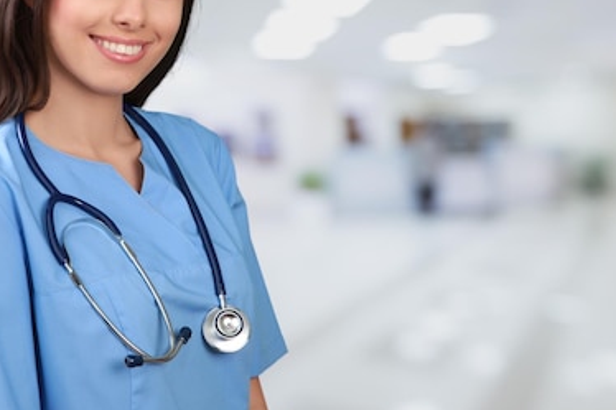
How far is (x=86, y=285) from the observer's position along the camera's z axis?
0.72 meters

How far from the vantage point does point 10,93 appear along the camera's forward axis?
773 millimetres

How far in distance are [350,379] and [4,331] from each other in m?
3.20

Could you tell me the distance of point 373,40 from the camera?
7.72 meters

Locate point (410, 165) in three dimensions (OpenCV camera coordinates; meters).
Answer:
(1.52, -0.59, 11.03)

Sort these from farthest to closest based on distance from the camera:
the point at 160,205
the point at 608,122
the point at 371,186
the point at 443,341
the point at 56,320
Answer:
1. the point at 608,122
2. the point at 371,186
3. the point at 443,341
4. the point at 160,205
5. the point at 56,320

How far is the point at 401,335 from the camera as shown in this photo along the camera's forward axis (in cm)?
454

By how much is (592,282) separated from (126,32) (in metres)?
5.82

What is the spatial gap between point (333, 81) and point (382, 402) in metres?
8.32

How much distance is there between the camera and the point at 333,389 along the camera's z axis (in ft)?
11.9

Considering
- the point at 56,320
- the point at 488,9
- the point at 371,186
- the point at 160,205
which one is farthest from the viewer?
the point at 371,186

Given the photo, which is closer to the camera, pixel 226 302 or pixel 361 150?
pixel 226 302

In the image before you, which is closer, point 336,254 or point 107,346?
point 107,346

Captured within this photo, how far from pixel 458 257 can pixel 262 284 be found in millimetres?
6407

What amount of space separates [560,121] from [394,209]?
199 inches

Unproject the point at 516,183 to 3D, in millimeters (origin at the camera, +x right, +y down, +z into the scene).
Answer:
(3301, -340, 11767)

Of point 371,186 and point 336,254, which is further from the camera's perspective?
point 371,186

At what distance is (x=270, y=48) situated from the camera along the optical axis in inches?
309

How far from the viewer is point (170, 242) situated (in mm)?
802

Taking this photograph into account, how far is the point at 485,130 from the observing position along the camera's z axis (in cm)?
1511

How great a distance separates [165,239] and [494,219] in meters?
9.65

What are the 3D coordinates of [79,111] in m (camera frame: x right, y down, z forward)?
(-0.24, -0.10, 0.80)

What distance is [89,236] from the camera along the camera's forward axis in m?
0.75
